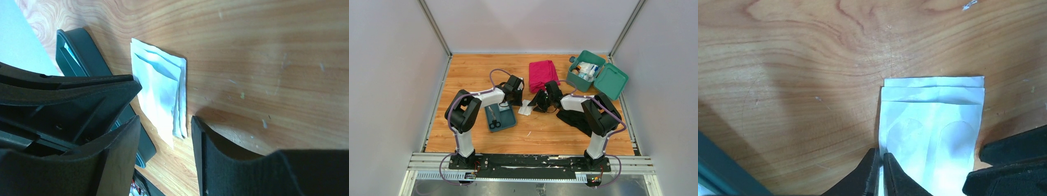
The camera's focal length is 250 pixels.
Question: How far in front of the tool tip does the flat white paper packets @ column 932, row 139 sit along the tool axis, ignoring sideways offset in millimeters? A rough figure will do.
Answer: 10

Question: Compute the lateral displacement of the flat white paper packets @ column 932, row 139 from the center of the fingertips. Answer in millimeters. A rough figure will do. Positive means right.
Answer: +32

